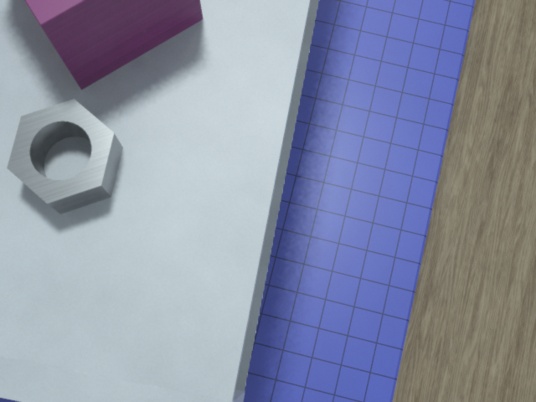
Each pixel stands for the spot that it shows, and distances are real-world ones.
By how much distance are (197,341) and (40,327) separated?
64mm

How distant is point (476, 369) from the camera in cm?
123.3

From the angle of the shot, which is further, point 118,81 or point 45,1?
point 118,81

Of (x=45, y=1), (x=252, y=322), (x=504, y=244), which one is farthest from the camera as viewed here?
(x=504, y=244)

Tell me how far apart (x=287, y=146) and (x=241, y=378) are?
0.161 metres

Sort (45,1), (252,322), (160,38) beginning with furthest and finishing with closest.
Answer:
(252,322), (160,38), (45,1)

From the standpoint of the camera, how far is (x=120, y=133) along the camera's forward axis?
0.323m

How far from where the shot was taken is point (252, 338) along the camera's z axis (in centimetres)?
49.6

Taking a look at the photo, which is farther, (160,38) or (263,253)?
(263,253)

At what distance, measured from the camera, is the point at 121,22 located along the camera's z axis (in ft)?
0.973

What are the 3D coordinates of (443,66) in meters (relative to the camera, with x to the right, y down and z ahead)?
(0.130, -0.100, 0.558)

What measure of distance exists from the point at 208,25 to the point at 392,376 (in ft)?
0.931

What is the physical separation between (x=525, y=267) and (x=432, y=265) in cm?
15.8

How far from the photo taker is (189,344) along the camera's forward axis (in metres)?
0.303

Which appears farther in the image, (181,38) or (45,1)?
(181,38)

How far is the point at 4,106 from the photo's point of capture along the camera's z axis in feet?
1.068

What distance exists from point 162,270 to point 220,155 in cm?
5.5

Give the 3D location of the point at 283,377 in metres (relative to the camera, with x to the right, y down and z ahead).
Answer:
(0.010, 0.119, 0.506)

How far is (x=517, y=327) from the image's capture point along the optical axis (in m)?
1.250

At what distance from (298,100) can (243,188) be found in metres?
0.229

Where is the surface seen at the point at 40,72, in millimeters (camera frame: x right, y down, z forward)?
(-100, -56, 329)

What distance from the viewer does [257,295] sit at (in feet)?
1.650

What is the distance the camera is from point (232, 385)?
30.0 cm
